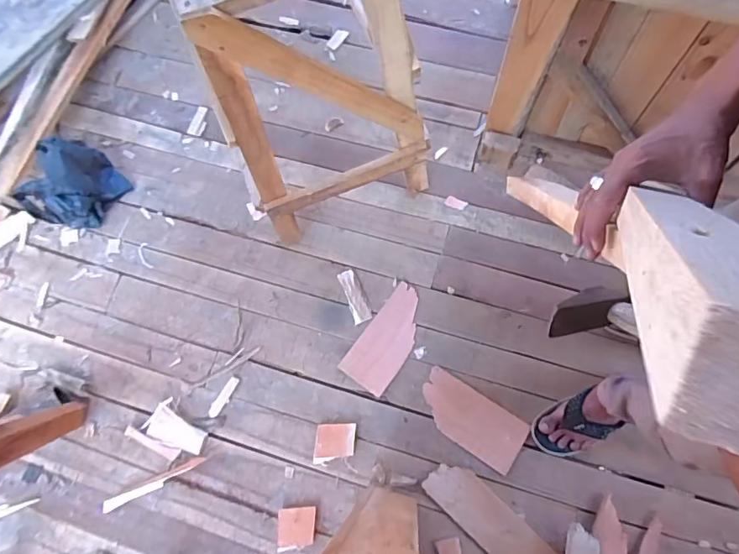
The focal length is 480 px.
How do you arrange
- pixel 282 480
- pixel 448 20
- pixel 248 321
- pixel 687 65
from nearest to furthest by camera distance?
pixel 687 65
pixel 282 480
pixel 248 321
pixel 448 20

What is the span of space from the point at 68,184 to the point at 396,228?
0.85 meters

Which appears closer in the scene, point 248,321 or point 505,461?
point 505,461

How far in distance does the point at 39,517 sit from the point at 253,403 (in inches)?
19.68

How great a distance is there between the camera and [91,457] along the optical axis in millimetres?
1090

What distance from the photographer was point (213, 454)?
1054 mm

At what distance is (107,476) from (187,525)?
20.8cm

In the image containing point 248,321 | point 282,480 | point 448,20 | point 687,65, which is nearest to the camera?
point 687,65

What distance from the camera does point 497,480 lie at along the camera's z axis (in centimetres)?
99.1

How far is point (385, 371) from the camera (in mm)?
1060

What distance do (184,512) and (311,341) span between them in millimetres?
436

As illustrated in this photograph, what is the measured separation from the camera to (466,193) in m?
1.17

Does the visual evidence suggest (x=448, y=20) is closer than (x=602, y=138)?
No

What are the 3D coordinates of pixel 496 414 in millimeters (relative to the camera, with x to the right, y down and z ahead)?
(275, 295, 1018)

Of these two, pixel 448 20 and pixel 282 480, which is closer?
pixel 282 480

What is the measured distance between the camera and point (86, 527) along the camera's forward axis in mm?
1052

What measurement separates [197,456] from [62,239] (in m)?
0.66

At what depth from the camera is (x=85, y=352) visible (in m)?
1.16

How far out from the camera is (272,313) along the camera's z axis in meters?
1.14

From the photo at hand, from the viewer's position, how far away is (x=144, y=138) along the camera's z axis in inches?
52.23

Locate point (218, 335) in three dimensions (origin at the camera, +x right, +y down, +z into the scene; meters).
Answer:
(-0.344, 0.134, 1.134)

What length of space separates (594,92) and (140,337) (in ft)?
3.72

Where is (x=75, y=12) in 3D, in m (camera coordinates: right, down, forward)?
(-0.730, -0.661, 1.251)
